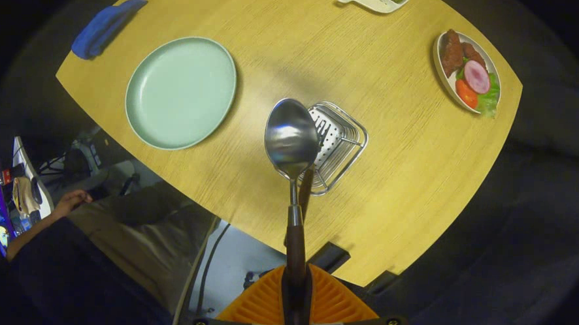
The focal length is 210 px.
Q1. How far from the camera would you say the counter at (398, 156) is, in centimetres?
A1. About 33 centimetres

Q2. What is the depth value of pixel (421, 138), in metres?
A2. About 0.32 metres

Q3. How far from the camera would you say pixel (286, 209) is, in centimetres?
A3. About 35 centimetres

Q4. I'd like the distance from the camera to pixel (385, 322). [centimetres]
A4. About 5 centimetres

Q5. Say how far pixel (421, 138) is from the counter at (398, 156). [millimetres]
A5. About 59 millimetres

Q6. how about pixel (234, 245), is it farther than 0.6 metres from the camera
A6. Yes

